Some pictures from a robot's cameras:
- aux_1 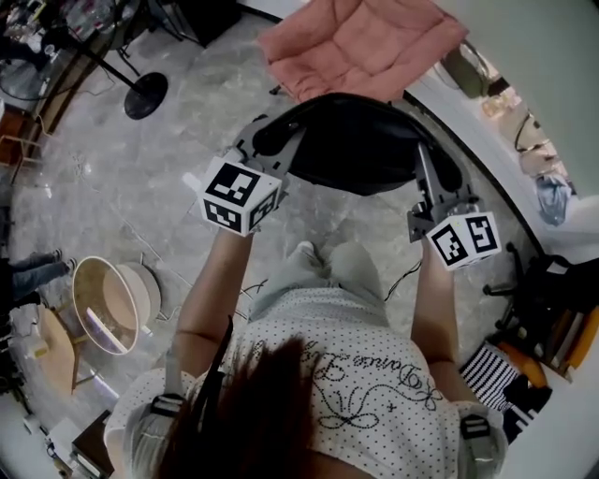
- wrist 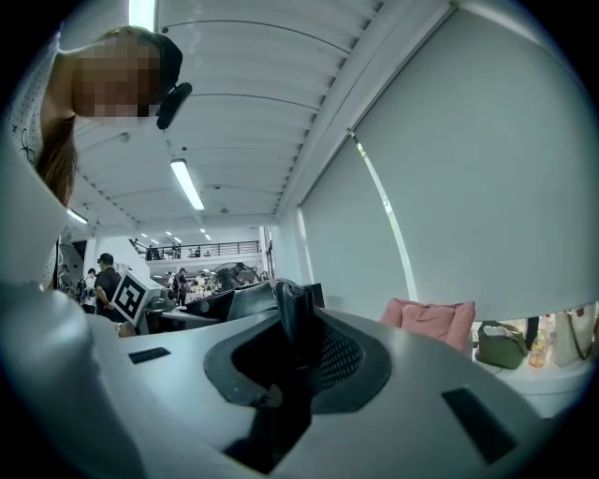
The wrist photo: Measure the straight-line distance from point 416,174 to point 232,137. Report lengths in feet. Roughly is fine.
6 feet
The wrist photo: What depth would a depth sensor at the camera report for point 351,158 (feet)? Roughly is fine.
5 feet
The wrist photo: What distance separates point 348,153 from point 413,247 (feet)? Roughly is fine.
4 feet
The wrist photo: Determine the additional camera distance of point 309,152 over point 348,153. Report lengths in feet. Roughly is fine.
1 foot
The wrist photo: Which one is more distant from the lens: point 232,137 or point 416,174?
Point 232,137
